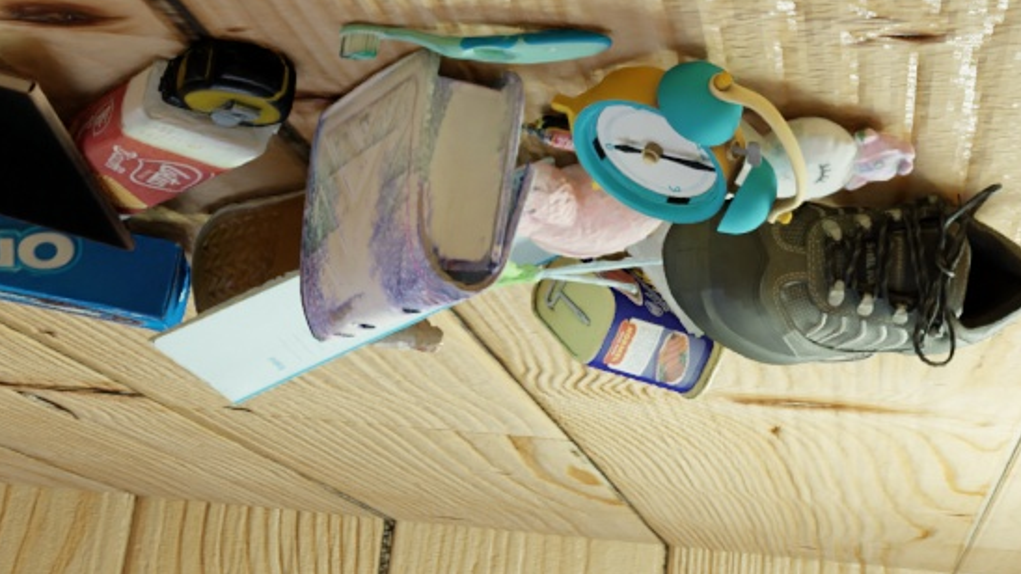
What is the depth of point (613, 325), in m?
1.13
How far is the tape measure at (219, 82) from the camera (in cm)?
88.2
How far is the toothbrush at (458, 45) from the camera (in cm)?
81.2
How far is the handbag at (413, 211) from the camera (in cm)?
89.0
